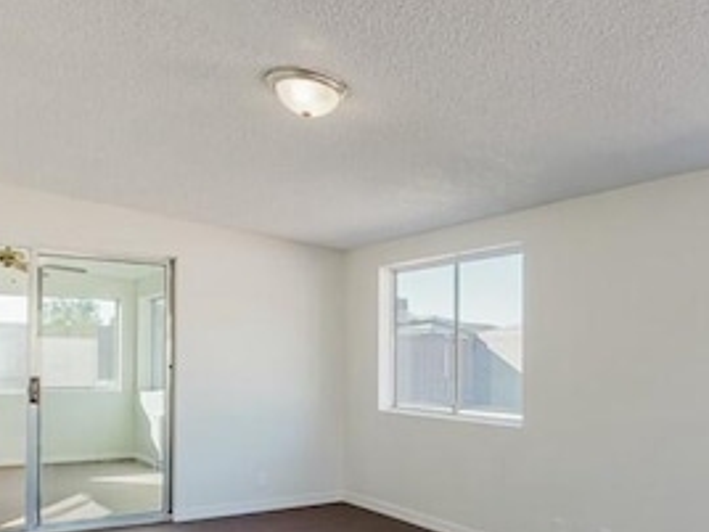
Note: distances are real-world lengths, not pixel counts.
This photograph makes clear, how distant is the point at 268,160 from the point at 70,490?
3324 mm

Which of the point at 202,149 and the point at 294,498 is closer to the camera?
the point at 202,149

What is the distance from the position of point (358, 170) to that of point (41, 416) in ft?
10.3

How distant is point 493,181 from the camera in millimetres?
4471

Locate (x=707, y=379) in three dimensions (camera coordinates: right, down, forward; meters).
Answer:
(1.78, 0.57, 3.58)

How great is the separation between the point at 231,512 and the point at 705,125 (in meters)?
4.86

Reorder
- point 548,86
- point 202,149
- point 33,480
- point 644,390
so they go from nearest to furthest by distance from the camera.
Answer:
point 548,86 < point 644,390 < point 202,149 < point 33,480

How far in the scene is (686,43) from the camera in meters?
2.60

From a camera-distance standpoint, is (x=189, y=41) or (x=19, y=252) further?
(x=19, y=252)

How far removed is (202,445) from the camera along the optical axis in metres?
6.37

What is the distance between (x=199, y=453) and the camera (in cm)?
636

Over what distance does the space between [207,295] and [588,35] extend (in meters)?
4.45

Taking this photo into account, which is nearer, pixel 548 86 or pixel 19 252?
pixel 548 86

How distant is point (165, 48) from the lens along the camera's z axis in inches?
134

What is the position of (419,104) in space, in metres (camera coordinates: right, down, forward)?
(0.31, -0.70, 3.53)

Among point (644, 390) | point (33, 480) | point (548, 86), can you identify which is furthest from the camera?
point (33, 480)

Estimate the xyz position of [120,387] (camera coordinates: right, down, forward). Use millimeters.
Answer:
(-1797, 1007, 6515)

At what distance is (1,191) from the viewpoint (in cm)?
601

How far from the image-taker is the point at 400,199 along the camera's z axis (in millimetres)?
5124

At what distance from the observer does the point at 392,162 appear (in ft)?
14.4

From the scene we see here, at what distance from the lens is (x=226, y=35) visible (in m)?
3.19

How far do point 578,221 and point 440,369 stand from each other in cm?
188

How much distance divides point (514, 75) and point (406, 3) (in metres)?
0.60
